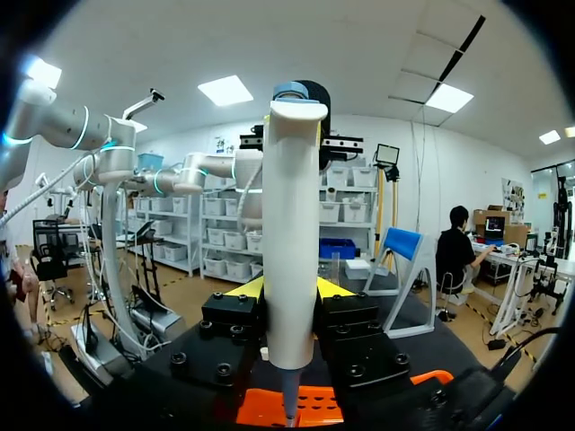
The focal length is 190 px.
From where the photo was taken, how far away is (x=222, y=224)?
2950mm

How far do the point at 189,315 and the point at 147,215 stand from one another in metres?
2.266

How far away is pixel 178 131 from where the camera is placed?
3268 millimetres

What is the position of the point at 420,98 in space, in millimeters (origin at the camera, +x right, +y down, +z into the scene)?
(1747, -1513, 1796)

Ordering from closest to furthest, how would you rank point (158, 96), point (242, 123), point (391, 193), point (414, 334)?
1. point (414, 334)
2. point (158, 96)
3. point (391, 193)
4. point (242, 123)

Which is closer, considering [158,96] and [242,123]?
[158,96]

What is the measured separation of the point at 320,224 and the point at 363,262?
50.31 inches

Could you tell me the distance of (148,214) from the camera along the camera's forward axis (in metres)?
2.788

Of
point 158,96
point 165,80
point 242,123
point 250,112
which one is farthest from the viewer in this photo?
point 242,123

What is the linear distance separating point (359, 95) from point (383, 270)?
2279 millimetres

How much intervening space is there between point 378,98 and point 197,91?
2.487 meters

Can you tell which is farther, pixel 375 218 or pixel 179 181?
pixel 375 218

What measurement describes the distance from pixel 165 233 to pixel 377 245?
3.341 metres

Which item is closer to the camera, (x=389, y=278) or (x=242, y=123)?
(x=389, y=278)

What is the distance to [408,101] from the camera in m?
1.964

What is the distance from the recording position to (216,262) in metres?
2.385

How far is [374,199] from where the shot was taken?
241.3 cm

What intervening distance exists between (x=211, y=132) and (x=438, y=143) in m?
4.093

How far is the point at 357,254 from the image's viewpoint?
7.151 ft

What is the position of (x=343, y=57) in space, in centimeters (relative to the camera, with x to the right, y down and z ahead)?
(53.1, -154.9, 140.5)

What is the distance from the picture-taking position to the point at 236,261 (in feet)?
8.294

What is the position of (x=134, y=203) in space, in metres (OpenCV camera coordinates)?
(-3.271, -0.132, 2.951)

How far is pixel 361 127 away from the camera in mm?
2623
